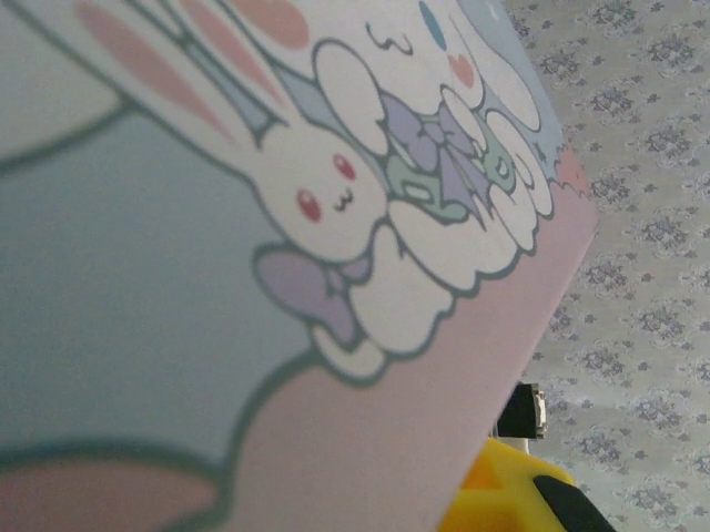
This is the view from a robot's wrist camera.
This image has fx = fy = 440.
- closer one? the point at (100, 220) / the point at (662, 212)
Tell me briefly.
- The point at (100, 220) is in front.
- Depth to the point at (602, 368), please. Answer in centimetres. Tell me briefly.
- Approximately 57.0 cm.
- Compute the depth of the point at (690, 277) in camera coordinates. Answer in centimetres. Tell me briefly.
- Depth: 53.8 cm.
- Estimate depth: the point at (585, 448). Answer in centimetres. Tell me briefly.
- 57.6 cm from the camera.
- Are the camera and the point at (645, 406) separated by more than 100 cm?
- no
- distance from the point at (635, 370) to the point at (662, 212) in centimetres? Tell me briefly.
- I'd say 20.7 cm.
